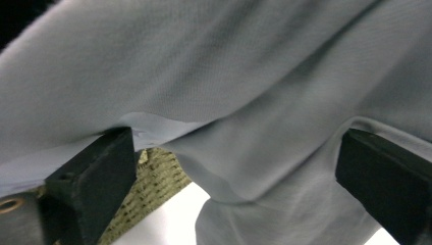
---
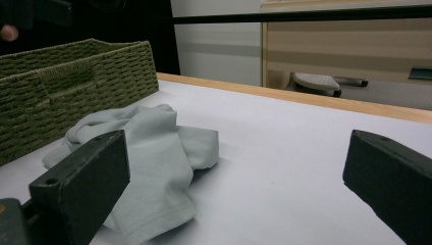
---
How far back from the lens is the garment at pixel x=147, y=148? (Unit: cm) 23.4 centimetres.
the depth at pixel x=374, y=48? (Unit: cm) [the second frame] 113.7 centimetres.
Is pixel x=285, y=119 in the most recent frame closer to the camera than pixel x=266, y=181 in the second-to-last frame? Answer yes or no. No.
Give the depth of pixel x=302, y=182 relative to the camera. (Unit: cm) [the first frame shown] 9.2 centimetres.
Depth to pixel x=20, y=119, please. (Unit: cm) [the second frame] 34.3 centimetres.
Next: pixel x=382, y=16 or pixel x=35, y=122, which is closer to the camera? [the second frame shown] Pixel x=35, y=122.
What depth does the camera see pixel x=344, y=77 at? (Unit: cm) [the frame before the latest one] 7.1 centimetres.
